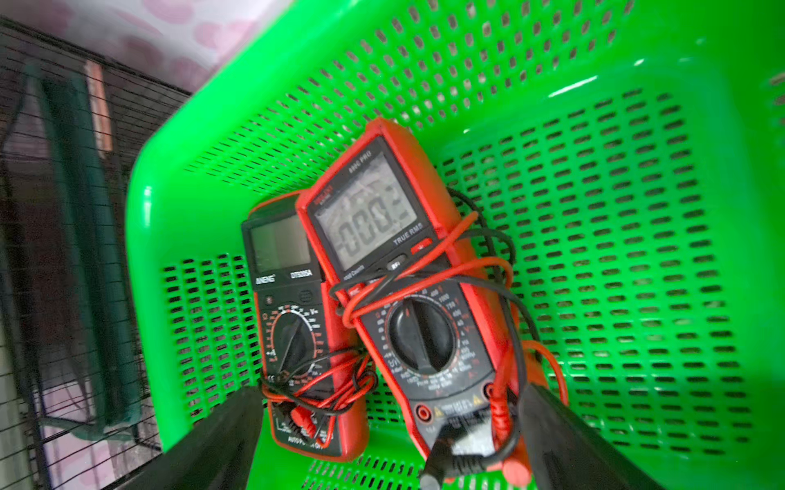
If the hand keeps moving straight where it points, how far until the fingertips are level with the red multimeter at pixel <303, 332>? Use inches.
3.5 inches.

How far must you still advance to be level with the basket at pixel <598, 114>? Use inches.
About 3.5 inches.

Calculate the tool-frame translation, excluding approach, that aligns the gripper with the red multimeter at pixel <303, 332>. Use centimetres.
You'd move 6.3 centimetres to the left and 5.5 centimetres down.

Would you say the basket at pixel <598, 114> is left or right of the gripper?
For the basket at pixel <598, 114>, it's right.

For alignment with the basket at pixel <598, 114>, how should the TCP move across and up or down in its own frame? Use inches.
Aligning the claw with the basket at pixel <598, 114> in the end effector's frame takes 4.1 inches to the right and 3.2 inches up.

